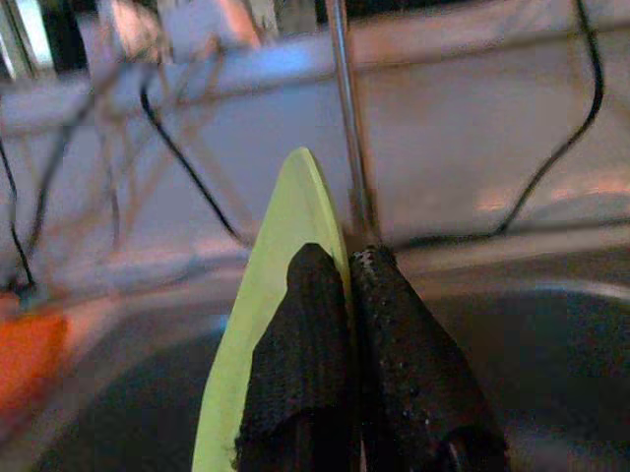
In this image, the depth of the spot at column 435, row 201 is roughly 425 millimetres.
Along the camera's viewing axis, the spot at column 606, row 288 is 319 millimetres out.
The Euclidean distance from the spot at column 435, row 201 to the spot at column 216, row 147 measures 240 millimetres.
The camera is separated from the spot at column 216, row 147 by 405 millimetres.
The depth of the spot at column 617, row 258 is 354 millimetres.
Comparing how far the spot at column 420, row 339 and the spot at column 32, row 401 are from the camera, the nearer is the spot at column 420, row 339.
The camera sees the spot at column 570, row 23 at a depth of 345 millimetres.
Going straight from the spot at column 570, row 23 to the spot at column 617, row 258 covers 215 millimetres.
